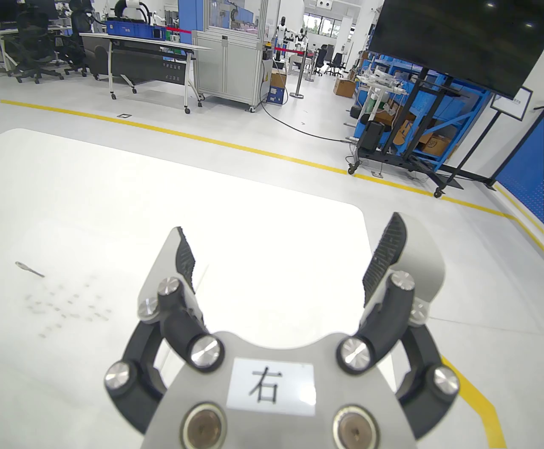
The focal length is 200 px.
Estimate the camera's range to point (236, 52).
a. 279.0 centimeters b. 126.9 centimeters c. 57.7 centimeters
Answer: a
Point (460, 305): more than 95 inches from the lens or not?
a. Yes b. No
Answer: b
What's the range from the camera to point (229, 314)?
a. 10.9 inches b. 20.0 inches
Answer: a
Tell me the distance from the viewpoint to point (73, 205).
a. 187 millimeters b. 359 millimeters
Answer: b
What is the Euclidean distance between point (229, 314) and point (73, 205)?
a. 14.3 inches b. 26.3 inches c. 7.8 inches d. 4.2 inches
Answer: a
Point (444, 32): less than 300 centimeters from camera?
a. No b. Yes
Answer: b
